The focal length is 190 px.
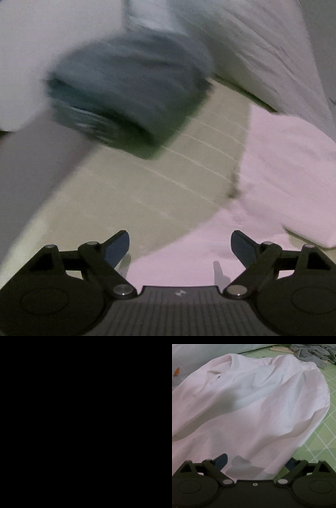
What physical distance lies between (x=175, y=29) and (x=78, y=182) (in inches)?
17.17

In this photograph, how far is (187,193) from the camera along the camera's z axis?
0.26m

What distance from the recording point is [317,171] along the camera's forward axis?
0.963ft

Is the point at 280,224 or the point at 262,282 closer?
the point at 262,282

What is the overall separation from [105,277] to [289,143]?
385mm

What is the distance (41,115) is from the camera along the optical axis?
0.33 m

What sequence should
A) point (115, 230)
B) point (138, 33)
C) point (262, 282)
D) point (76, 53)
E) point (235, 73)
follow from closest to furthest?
point (262, 282) < point (115, 230) < point (76, 53) < point (138, 33) < point (235, 73)

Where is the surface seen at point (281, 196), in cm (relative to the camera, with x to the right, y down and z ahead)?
(16.8, 4.1, 25.1)

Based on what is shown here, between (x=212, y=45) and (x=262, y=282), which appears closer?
(x=262, y=282)

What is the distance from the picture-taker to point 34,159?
0.26 metres

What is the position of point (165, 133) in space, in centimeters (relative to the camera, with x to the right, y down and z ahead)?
(-0.5, -5.7, 31.5)

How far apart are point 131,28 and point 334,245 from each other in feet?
2.19

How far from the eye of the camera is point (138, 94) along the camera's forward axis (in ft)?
0.85

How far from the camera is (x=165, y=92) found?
0.28 meters

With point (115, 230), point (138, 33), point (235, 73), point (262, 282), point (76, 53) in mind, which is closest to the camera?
point (262, 282)

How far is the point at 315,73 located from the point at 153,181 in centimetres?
45.9

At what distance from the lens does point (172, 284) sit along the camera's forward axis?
183 millimetres

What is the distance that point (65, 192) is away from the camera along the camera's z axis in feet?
0.77

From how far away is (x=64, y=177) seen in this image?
248 mm

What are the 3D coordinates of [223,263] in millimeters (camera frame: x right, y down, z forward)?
(66, 112, 202)

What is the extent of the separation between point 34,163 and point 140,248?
0.703 feet

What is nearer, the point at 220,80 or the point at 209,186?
the point at 209,186

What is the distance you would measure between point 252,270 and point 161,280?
15.0 centimetres
